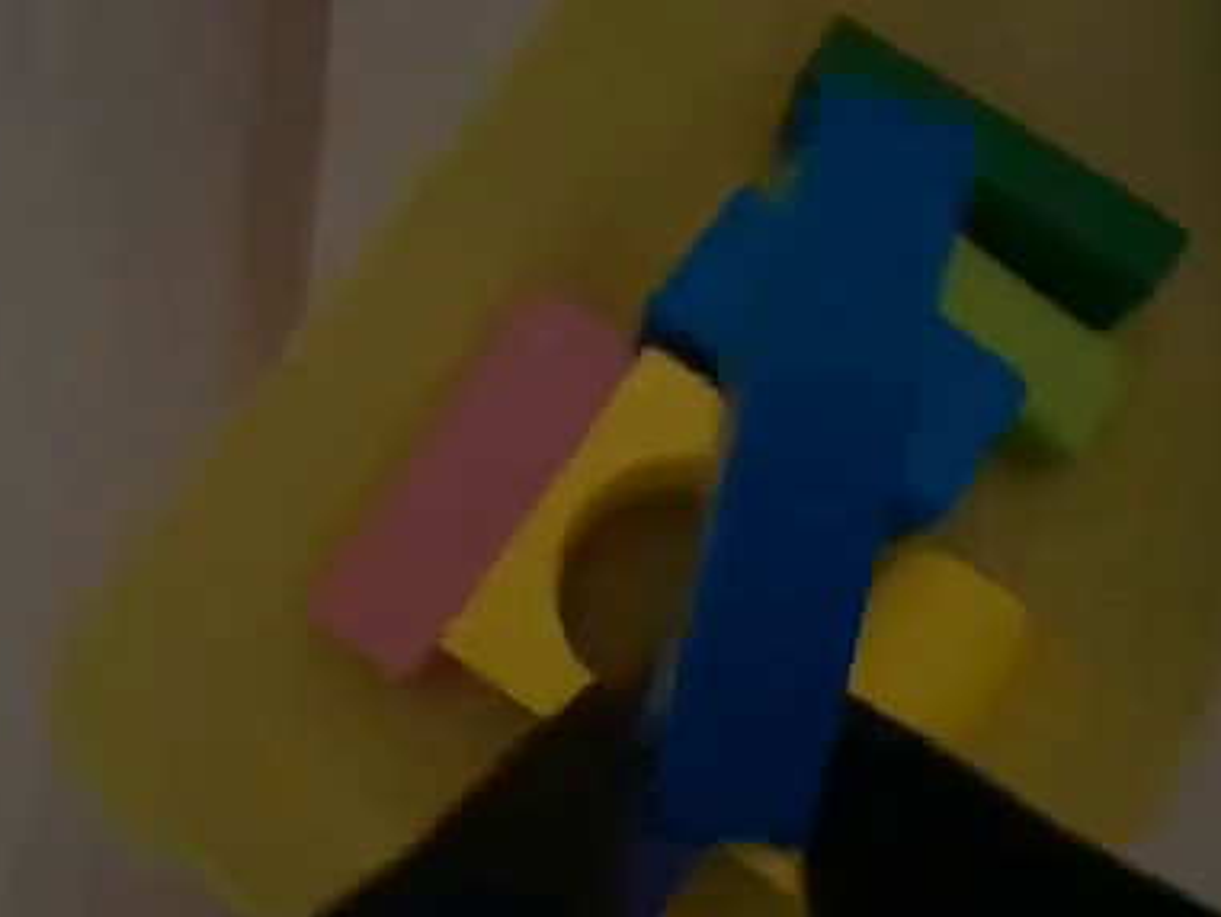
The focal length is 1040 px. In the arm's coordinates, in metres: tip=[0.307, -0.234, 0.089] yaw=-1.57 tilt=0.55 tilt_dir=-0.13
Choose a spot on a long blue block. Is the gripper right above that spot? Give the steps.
Long blue block: at (802, 453)
Spot straight below the gripper: (718, 738)
Offset right in the picture ≈ 0.002 m
Offset up in the picture ≈ 0.022 m
Picture right, in the arm's axes = (cos(yaw), sin(yaw)) = (cos(-1.57), sin(-1.57)) = (0.001, -1.000)
Picture up, in the arm's axes = (-sin(yaw), cos(yaw)) = (1.000, 0.001)
Move = offset right × picture right + offset up × picture up = 0.002 × (0.001, -1.000) + 0.022 × (1.000, 0.001) = (0.022, -0.002) m
Goal = tip + move = (0.307, -0.234) + (0.022, -0.002) = (0.329, -0.236) m
Length of the move = √(0.022² + (-0.002)²) = 0.022 m
Lined up (within 0.02 m)? 0.022 ≥ 0.02, so no
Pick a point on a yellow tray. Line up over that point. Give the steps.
Yellow tray: at (232, 710)
Spot straight below the gripper: (718, 738)
Offset right in the picture ≈ -0.076 m
Offset up in the picture ≈ 0.007 m
Picture right, in the arm's axes = (cos(yaw), sin(yaw)) = (cos(-1.57), sin(-1.57)) = (0.001, -1.000)
Picture up, in the arm's axes = (-sin(yaw), cos(yaw)) = (1.000, 0.001)
Move = offset right × picture right + offset up × picture up = -0.076 × (0.001, -1.000) + 0.007 × (1.000, 0.001) = (0.007, 0.076) m
Goal = tip + move = (0.307, -0.234) + (0.007, 0.076) = (0.314, -0.158) m
Length of the move = √(0.007² + 0.076²) = 0.076 m
Lined up before moving (within 0.02 m)? 0.076 ≥ 0.02, so no
